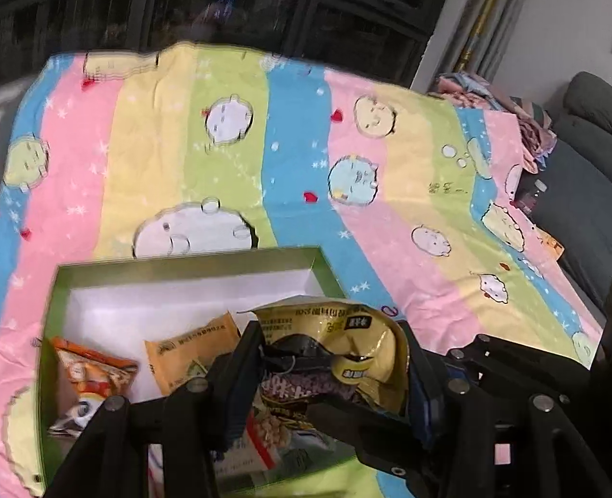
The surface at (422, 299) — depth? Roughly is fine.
In camera coordinates, the surface at (422, 299) has a depth of 37 cm.
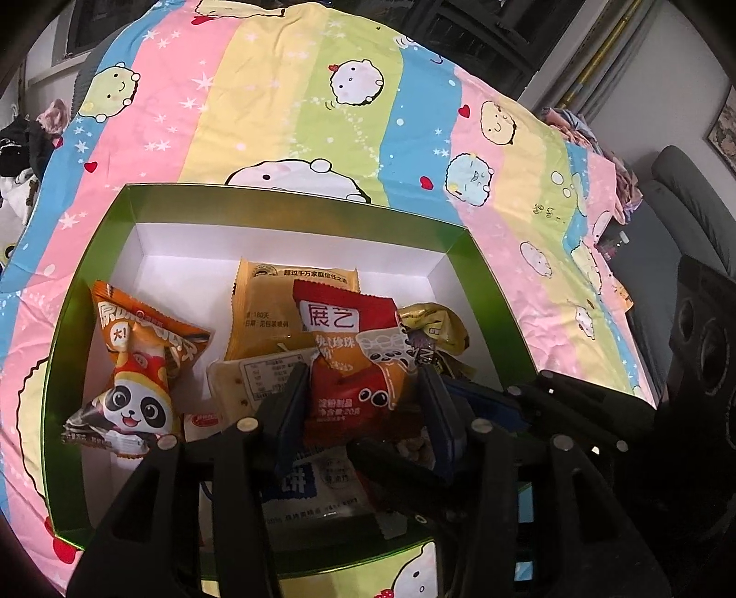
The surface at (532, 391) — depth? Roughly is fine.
In camera coordinates, the surface at (532, 391) has a depth of 11 cm.
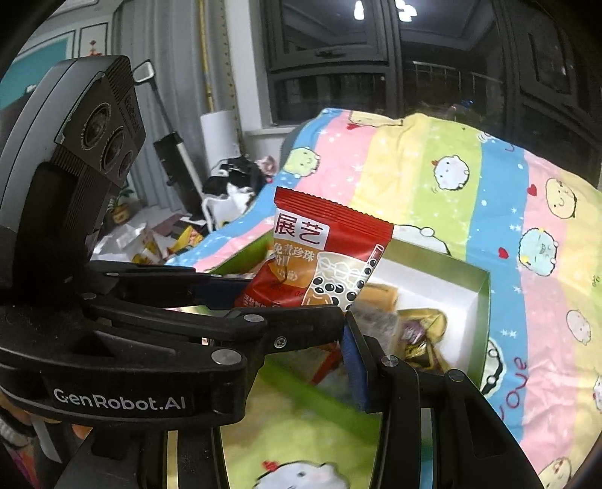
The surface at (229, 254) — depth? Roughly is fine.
In camera coordinates, the surface at (229, 254) has a depth of 36 cm.
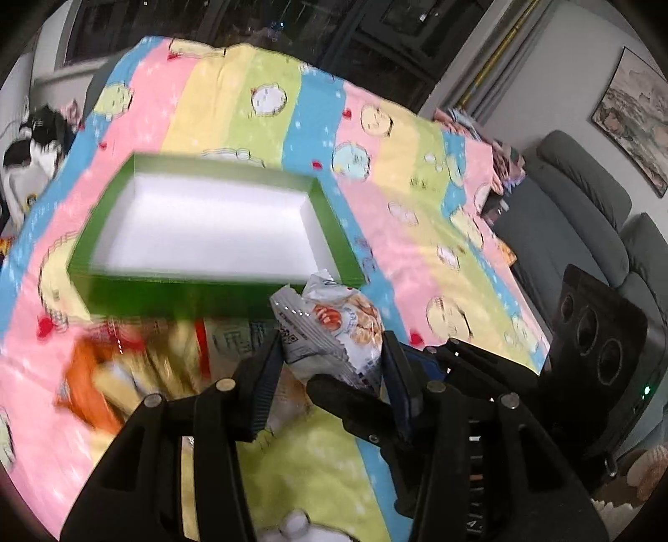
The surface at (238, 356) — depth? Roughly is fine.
In camera coordinates, the surface at (238, 356) has a depth of 18 cm.
